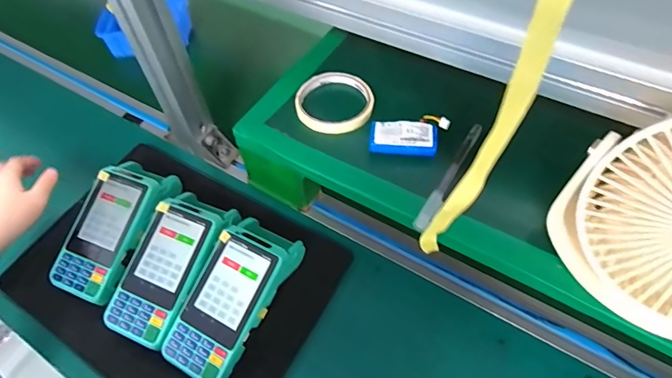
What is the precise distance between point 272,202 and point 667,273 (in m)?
0.392

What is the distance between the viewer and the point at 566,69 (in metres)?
0.346

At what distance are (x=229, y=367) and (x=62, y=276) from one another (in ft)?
0.726

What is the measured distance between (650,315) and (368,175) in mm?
253

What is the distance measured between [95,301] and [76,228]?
9.1cm

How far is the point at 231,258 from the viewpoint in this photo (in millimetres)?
427

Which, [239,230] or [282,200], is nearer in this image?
[239,230]

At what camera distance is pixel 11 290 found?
462 millimetres

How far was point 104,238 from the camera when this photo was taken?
45.4 cm

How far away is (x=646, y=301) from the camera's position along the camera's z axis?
0.311 metres

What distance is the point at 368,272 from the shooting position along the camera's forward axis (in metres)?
0.486

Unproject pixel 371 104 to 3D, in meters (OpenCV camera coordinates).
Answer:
(0.037, -0.094, 0.470)

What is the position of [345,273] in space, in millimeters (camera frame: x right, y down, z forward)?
(9, 99, 485)

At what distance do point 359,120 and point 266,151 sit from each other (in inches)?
4.29

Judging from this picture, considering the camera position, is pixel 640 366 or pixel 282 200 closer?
pixel 640 366

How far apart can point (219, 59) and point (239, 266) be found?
0.440 metres

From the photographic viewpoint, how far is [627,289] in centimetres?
31.9

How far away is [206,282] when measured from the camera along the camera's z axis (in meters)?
0.421

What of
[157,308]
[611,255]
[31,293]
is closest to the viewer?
[611,255]

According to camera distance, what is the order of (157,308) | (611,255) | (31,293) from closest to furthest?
(611,255) < (157,308) < (31,293)

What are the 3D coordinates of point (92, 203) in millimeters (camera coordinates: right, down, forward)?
(-286, 17, 468)

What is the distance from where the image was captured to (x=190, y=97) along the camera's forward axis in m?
0.504
